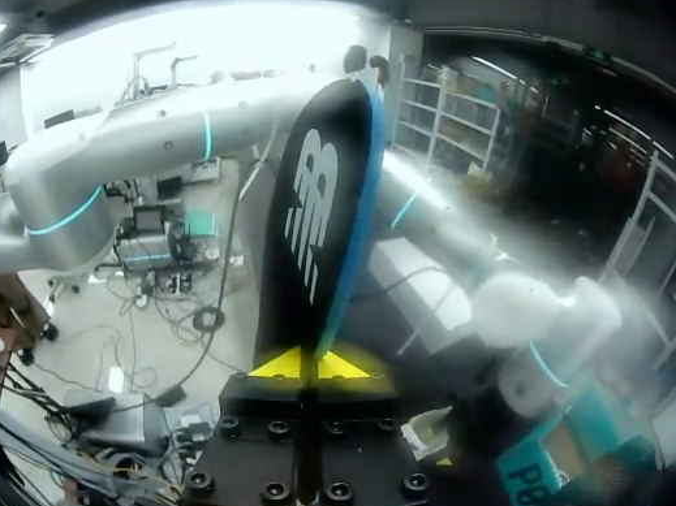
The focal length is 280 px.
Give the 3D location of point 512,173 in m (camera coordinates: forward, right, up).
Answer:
(3.252, 2.530, 1.106)

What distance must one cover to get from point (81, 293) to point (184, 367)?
1.202 metres

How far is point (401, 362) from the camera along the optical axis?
0.644m

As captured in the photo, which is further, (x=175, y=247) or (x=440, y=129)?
(x=440, y=129)

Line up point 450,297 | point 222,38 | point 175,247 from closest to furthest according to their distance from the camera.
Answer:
1. point 450,297
2. point 175,247
3. point 222,38

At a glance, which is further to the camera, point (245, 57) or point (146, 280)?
point (245, 57)

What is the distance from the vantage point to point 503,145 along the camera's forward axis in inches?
114.90

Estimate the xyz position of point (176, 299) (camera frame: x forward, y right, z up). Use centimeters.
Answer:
(159.6, -107.1, -32.1)

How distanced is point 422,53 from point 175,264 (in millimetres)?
5631

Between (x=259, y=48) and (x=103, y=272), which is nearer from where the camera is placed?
(x=103, y=272)

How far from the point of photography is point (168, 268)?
1.752 meters

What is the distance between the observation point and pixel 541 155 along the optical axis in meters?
3.181

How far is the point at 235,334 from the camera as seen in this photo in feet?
4.847

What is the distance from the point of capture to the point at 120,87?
256.0 cm

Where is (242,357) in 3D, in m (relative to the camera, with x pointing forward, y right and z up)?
(1.371, -0.512, -0.577)

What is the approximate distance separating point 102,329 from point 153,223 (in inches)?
33.07

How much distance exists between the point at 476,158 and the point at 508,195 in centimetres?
76.4

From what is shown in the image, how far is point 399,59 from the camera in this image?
13.737 feet

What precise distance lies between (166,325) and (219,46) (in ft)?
13.248

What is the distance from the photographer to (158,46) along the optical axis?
113.6 centimetres

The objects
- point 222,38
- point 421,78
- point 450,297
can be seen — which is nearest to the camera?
point 450,297

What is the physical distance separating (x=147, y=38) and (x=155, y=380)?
4.000 metres

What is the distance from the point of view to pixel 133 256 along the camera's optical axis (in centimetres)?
158.1
